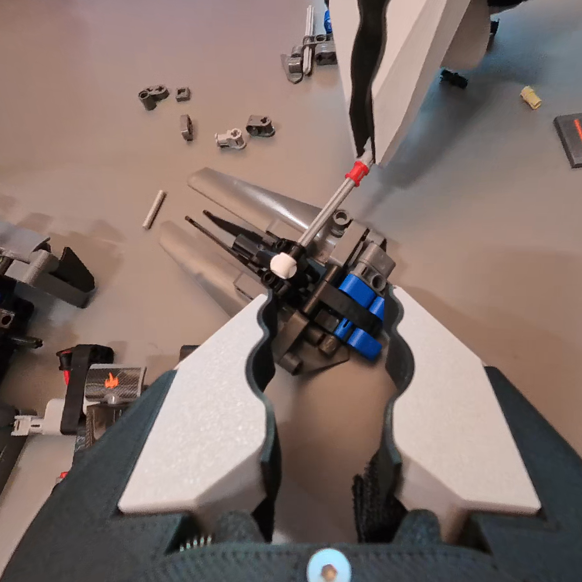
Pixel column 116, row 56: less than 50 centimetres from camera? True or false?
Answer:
True
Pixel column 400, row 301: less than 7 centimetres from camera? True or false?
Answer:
False
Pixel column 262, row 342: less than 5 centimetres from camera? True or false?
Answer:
False
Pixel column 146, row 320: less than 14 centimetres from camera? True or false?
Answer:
False
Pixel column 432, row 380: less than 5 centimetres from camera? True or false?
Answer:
False
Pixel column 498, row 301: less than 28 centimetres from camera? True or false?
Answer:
True
